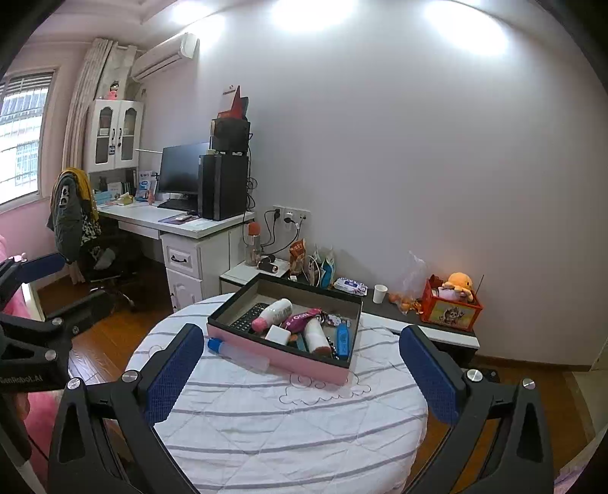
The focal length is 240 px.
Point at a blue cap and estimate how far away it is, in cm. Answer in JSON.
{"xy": [214, 344], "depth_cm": 40.7}
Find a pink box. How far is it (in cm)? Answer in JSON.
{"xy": [266, 288], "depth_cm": 62.0}
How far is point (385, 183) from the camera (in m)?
1.15
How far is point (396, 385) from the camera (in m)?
0.37
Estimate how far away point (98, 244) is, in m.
1.22
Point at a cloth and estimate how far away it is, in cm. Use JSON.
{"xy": [239, 429], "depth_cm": 26.8}
